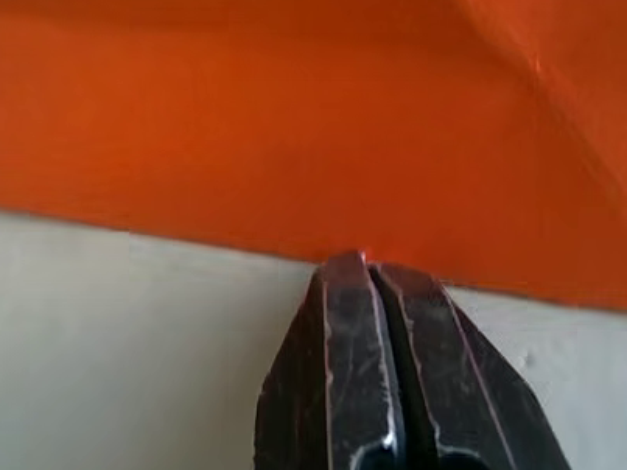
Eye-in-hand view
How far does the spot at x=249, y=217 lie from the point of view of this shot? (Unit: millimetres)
~109 mm.
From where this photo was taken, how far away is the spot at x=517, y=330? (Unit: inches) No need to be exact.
~4 in.
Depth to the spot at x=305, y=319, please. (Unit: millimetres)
~77 mm.
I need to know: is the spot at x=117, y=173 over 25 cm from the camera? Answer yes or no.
No.
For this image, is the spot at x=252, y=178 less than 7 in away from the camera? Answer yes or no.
Yes.
